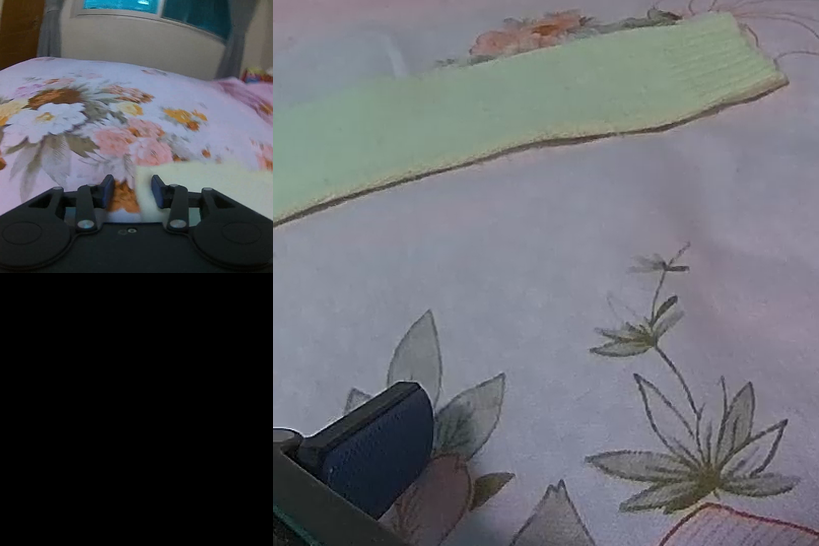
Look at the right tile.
(1) Camera-to-spot at pixel <794, 311> range?
(A) 3 inches (B) 6 inches
Solution: B
(2) Between the spot at pixel <594, 515> and the spot at pixel <361, 134>, which is further from where the shot was taken?
(A) the spot at pixel <361, 134> (B) the spot at pixel <594, 515>
Solution: A
(3) How far apart are the spot at pixel <775, 362> and the spot at pixel <594, 515> in real space, point to point?
(A) 4 inches (B) 2 inches (C) 7 inches (D) 12 inches
Solution: B
(4) Please tell me the depth of the spot at pixel <462, 95> as seen from the camera.
(A) 12 inches (B) 6 inches (C) 24 inches
Solution: A
(5) What's nearer the camera in this picture, the spot at pixel <589, 209> or the spot at pixel <479, 519>?
(A) the spot at pixel <479, 519> (B) the spot at pixel <589, 209>
Solution: A
